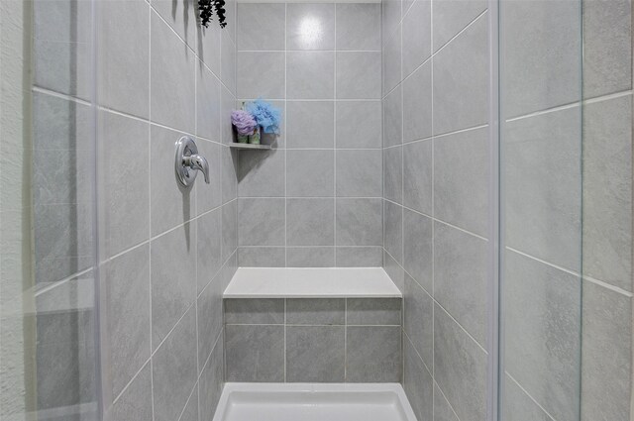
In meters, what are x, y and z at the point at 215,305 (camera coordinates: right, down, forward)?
(-0.42, 0.39, 1.45)

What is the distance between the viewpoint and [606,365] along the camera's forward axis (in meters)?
0.46

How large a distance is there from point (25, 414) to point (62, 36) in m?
0.37

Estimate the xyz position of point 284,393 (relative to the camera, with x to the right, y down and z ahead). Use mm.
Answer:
(-146, 833, 1597)

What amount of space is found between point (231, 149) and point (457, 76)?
3.86 feet

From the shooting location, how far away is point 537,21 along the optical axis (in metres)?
0.43

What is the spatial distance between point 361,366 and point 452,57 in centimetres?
135

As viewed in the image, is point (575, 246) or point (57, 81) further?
point (575, 246)

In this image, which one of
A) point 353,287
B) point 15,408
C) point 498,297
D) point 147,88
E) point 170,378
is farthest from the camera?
point 353,287

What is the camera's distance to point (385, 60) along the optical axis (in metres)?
1.87

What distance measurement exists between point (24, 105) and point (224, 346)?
4.91 feet

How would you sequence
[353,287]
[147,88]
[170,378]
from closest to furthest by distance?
1. [147,88]
2. [170,378]
3. [353,287]

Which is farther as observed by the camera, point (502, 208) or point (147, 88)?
point (147, 88)

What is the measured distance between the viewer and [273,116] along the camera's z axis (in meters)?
1.87

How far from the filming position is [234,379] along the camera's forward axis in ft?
5.39

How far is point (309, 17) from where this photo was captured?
197 centimetres

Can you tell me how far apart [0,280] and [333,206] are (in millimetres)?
1762

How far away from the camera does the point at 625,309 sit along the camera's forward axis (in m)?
0.44

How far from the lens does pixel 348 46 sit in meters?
1.98

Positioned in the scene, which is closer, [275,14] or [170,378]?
[170,378]

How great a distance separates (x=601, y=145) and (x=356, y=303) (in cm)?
130

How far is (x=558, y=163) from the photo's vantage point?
1.42ft

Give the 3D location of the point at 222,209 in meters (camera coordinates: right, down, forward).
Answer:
(-0.42, 0.00, 1.57)
